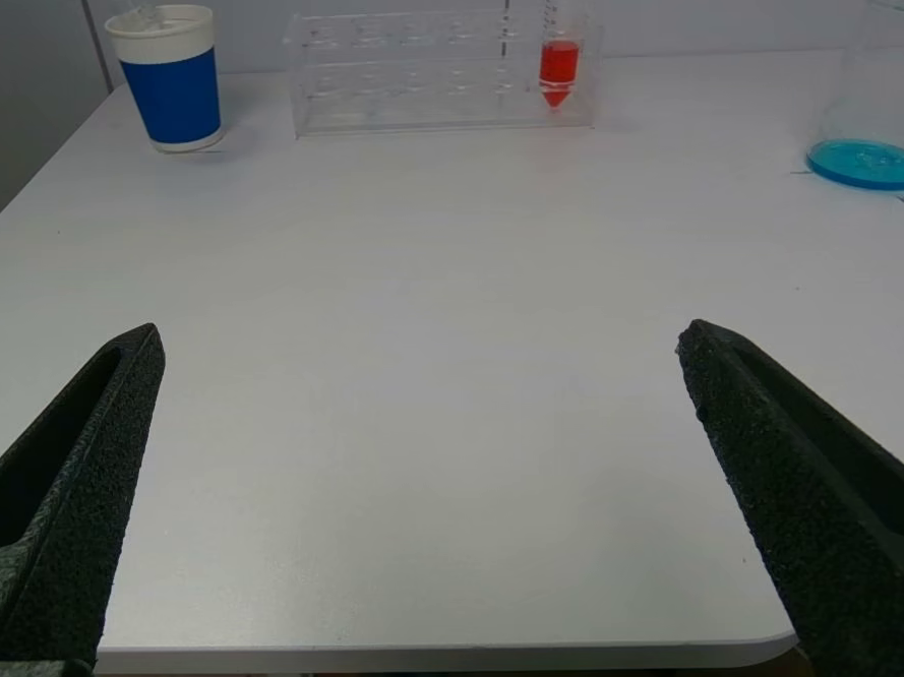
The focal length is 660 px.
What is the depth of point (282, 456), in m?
0.277
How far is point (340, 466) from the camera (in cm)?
27.1
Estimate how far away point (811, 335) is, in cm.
31.8
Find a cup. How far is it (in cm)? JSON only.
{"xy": [164, 44], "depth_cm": 46.8}
